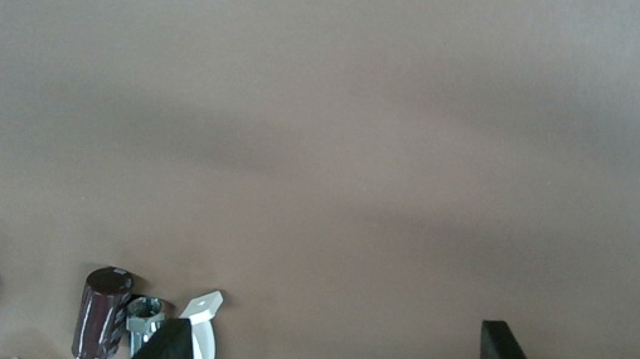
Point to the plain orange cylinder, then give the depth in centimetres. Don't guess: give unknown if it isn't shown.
unknown
